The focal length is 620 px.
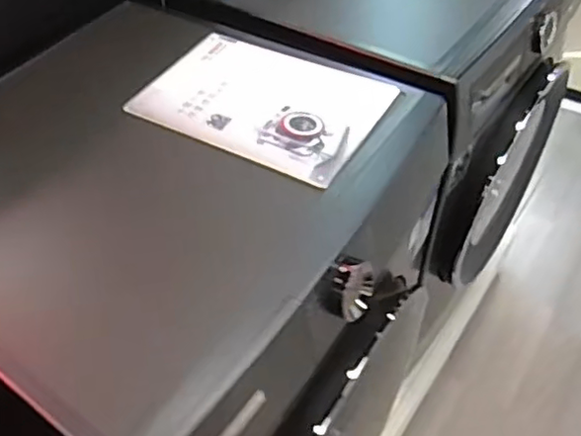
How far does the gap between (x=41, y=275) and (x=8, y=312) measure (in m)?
0.078

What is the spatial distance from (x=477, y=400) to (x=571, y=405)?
23.4cm

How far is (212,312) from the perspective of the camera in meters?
1.132

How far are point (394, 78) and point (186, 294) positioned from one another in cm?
52.8

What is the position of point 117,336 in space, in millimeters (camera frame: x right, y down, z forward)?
(-302, 205, 1071)

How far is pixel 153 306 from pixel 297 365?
0.505 metres

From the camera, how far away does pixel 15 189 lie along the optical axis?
969 millimetres

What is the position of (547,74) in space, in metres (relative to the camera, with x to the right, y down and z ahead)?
(0.437, -0.250, 1.122)

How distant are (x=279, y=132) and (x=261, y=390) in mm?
316

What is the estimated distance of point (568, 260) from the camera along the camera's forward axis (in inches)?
75.98

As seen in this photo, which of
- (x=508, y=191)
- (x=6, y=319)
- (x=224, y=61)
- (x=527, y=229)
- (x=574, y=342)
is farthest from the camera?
(x=527, y=229)

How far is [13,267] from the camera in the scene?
993 mm

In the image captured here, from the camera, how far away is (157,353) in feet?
3.606

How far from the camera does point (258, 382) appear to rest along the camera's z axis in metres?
0.599

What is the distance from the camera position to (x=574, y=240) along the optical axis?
6.507ft

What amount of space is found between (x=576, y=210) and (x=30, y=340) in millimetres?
1671

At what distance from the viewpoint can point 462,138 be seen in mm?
932

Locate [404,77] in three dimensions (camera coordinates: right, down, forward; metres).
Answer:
(0.155, -0.195, 0.875)

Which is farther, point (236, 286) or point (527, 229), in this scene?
point (527, 229)

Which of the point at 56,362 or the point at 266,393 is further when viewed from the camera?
the point at 56,362

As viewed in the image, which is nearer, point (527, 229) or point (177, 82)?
point (177, 82)

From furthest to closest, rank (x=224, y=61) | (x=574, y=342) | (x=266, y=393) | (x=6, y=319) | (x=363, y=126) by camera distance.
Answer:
(x=574, y=342)
(x=6, y=319)
(x=224, y=61)
(x=363, y=126)
(x=266, y=393)

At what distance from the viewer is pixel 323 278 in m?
0.652
